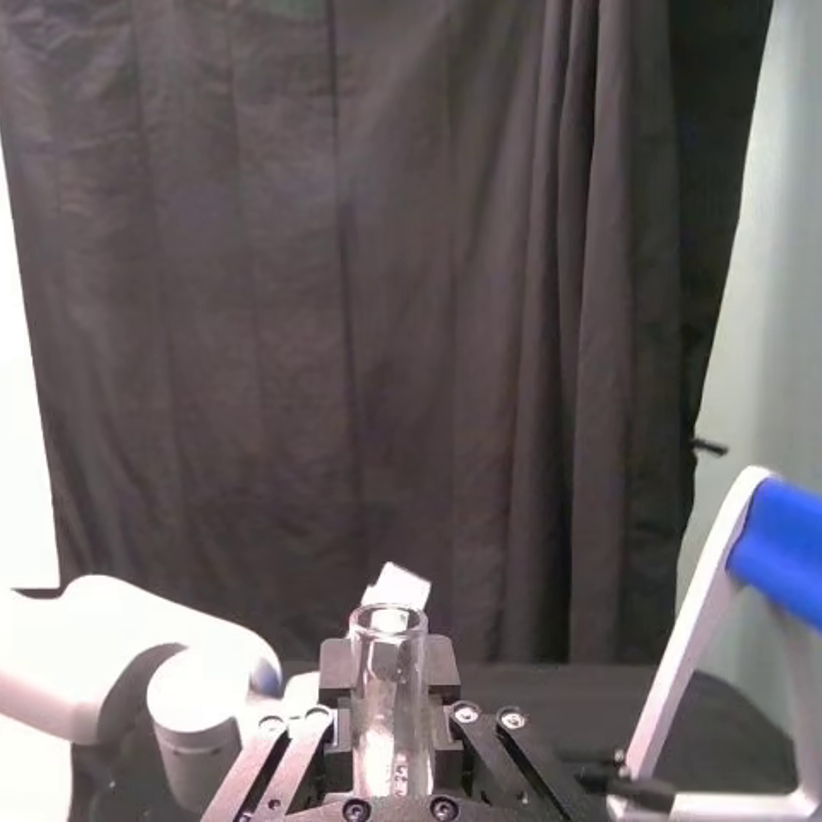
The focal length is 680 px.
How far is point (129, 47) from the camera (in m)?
1.240
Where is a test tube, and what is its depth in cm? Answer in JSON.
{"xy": [391, 728], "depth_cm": 14.7}
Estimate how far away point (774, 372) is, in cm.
107.0
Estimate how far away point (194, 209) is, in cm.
124.3
